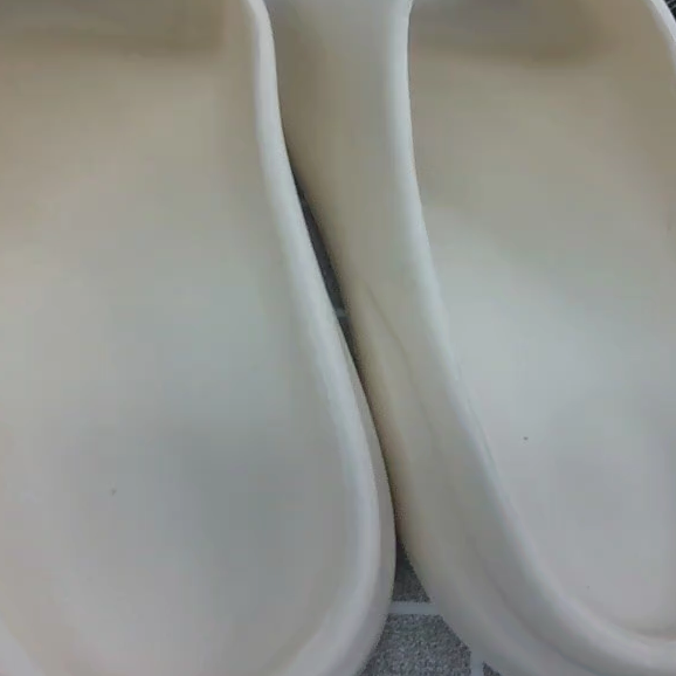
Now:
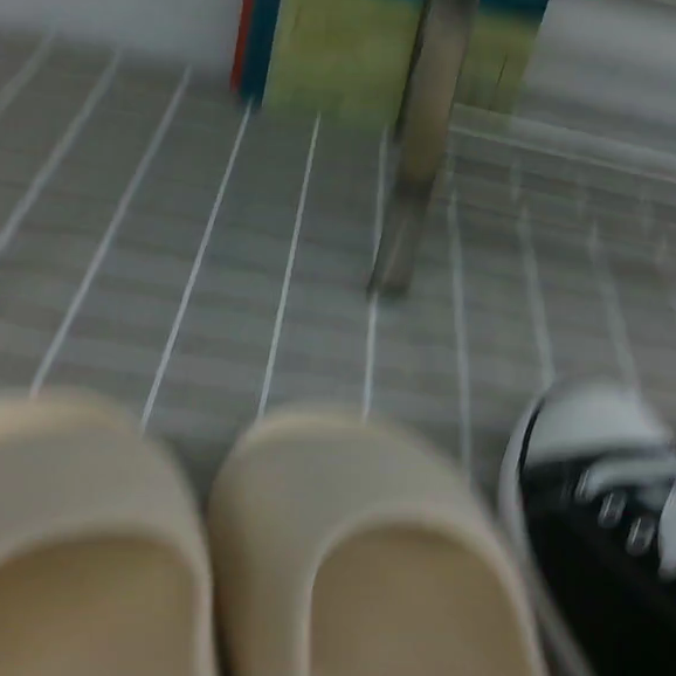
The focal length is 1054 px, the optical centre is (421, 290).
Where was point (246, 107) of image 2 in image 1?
out of view
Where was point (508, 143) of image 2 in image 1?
out of view
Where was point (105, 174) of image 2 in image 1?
out of view
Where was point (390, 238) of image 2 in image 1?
out of view
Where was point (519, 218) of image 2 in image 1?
out of view
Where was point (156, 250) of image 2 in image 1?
out of view
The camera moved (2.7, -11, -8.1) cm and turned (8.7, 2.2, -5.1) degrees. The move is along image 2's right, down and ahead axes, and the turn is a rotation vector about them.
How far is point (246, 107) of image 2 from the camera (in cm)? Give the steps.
In image 1: out of view, so can't triangulate
Depth: about 64.6 cm
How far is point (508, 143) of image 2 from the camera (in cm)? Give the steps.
In image 1: out of view, so can't triangulate
Depth: about 69.3 cm
